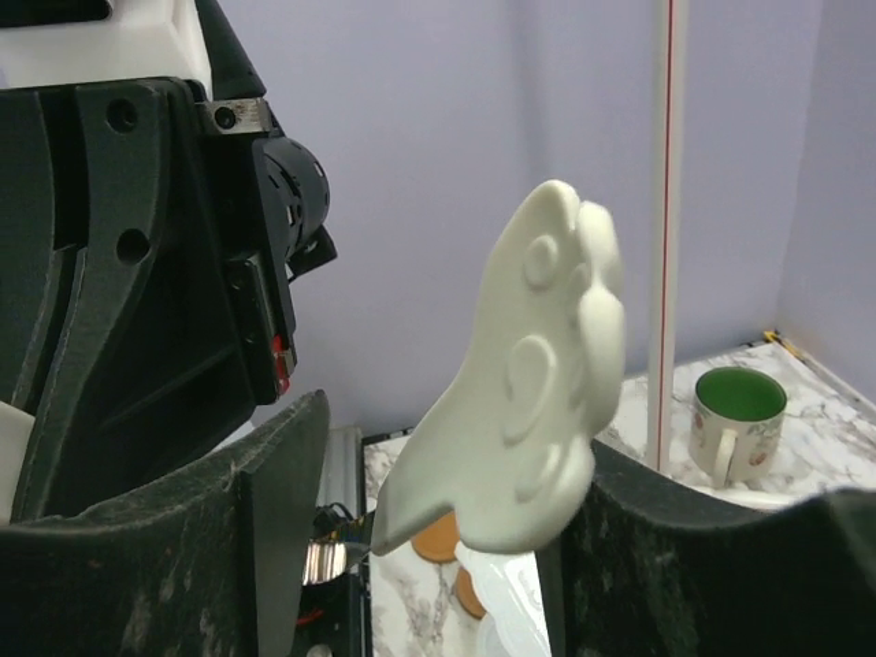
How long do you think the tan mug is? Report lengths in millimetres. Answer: The overall length of the tan mug works out to 146 mm.
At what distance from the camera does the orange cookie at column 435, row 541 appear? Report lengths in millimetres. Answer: Measured from the camera, the orange cookie at column 435, row 541 is 699 mm away.
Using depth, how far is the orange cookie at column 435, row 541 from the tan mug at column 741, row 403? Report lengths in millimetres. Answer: Measured in 3D, the distance from the orange cookie at column 435, row 541 to the tan mug at column 741, row 403 is 437 mm.
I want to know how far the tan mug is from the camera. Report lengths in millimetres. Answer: In camera coordinates, the tan mug has a depth of 694 mm.
